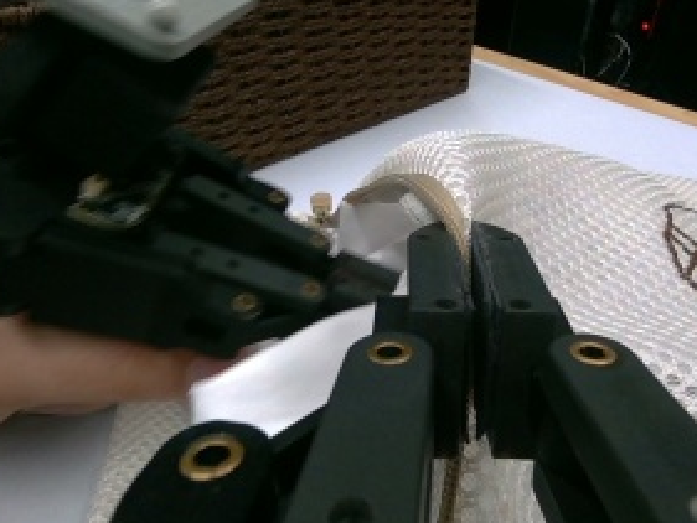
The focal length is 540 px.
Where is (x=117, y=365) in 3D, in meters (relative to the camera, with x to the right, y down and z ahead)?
(-0.062, 0.028, 0.156)

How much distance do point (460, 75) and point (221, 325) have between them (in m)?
0.375

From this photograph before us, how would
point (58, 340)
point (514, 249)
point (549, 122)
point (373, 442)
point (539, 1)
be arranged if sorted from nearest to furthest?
point (373, 442) < point (514, 249) < point (58, 340) < point (549, 122) < point (539, 1)

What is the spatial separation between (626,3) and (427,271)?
1980 millimetres

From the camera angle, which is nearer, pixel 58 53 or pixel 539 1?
pixel 58 53

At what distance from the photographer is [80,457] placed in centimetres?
21.9

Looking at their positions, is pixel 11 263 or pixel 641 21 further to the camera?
pixel 641 21

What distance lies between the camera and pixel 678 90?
1.512m

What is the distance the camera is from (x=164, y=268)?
0.139 meters

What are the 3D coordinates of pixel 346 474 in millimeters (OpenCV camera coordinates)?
(0, 20, 52)

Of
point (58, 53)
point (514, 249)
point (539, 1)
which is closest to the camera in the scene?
point (514, 249)

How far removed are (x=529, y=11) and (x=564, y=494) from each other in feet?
5.586

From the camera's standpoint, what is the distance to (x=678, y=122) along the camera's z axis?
0.408 metres

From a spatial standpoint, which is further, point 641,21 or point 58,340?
point 641,21

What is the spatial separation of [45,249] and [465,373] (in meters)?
0.101

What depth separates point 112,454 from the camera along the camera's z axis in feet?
0.700

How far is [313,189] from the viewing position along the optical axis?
354 mm

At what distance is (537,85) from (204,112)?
30.5cm

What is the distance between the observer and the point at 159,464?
58 millimetres

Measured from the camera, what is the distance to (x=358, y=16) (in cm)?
36.3

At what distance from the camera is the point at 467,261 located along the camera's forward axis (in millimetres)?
105

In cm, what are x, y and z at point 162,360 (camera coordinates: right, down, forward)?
(-5.0, 2.7, 15.4)

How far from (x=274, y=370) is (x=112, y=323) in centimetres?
4.6
